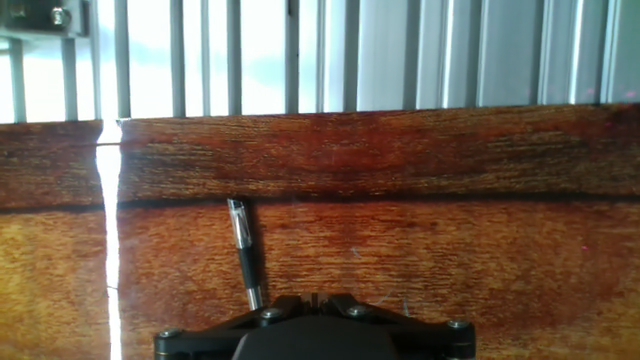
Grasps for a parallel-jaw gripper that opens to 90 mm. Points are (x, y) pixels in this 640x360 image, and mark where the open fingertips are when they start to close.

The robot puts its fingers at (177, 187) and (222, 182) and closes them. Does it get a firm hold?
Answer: No

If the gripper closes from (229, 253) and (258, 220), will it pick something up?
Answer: No

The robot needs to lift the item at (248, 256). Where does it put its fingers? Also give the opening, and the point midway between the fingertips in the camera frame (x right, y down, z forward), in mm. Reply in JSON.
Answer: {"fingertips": [[229, 260], [268, 259]], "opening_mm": 28, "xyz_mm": [-53, 60, 322]}

